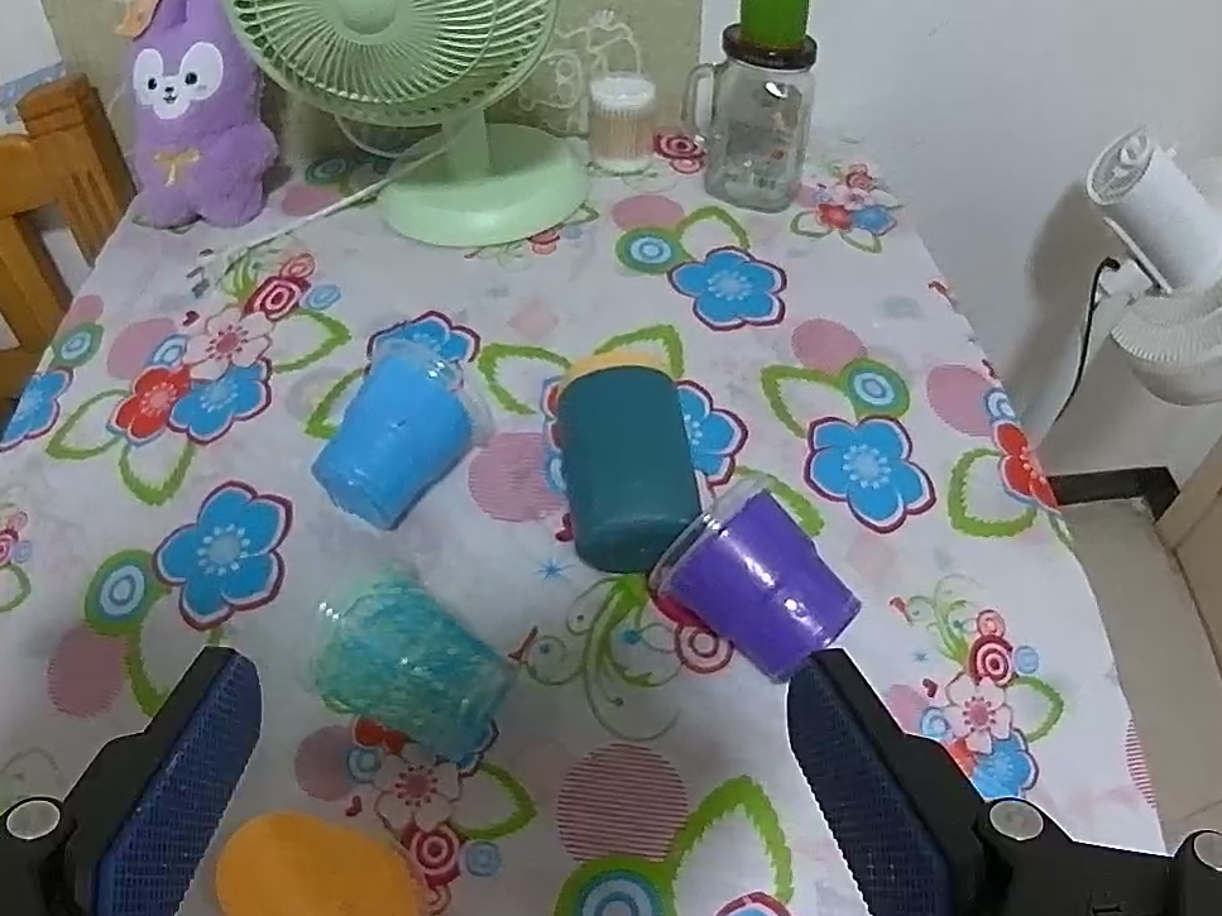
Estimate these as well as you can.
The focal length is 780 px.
Input: If the camera panned right, would the blue cup at pixel (412, 421)'s distance from the centre of the view grow?
Output: yes
Input: If someone pokes the right side of the blue cup at pixel (412, 421) from the camera's perspective, does it slide closer or farther with respect to the purple cup at pixel (742, 564)?
Output: farther
Input: After a 180-degree roll of the camera about its lens axis, is the purple cup at pixel (742, 564) pictured to the right or left of the glittery turquoise cup at pixel (398, 660)?
Output: left
